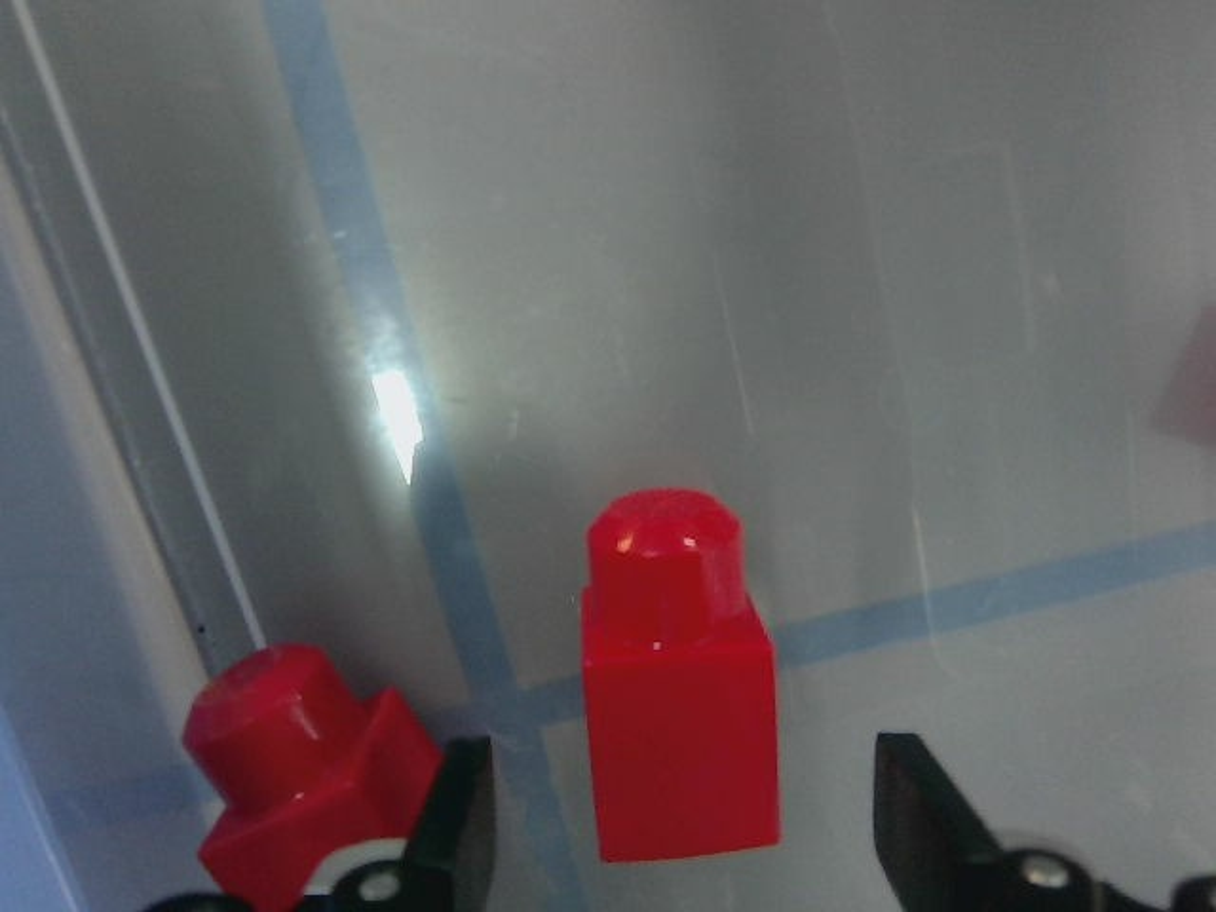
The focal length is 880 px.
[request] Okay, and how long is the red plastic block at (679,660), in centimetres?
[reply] Approximately 6.1 centimeters.
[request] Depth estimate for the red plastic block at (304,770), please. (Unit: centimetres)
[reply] Approximately 14.7 centimeters.
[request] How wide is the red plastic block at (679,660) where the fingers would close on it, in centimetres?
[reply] Approximately 3.0 centimeters.
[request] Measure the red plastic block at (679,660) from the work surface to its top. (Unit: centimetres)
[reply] Approximately 4.0 centimeters.
